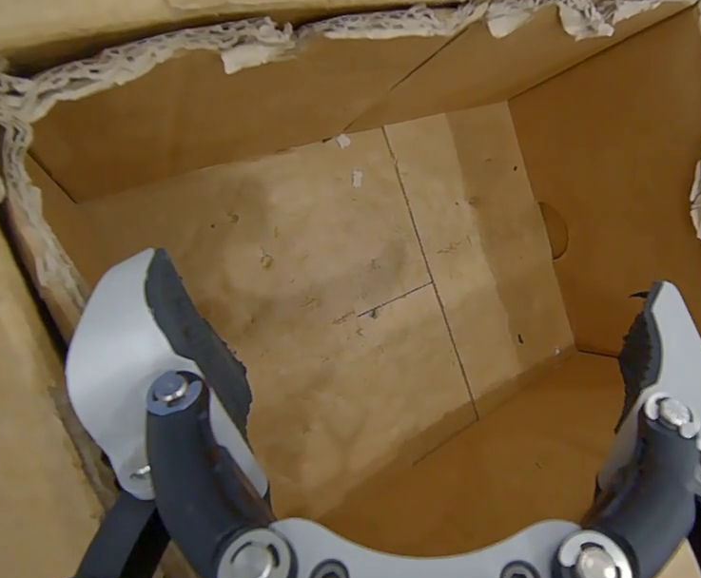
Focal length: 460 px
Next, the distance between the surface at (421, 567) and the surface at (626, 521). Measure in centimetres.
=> about 3 centimetres
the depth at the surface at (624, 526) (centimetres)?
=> about 6 centimetres
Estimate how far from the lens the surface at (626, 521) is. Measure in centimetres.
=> about 6 centimetres
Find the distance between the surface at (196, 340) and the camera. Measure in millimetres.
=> about 101 millimetres
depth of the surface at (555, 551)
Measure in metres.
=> about 0.06 metres
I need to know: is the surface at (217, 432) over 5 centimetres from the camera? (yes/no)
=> yes
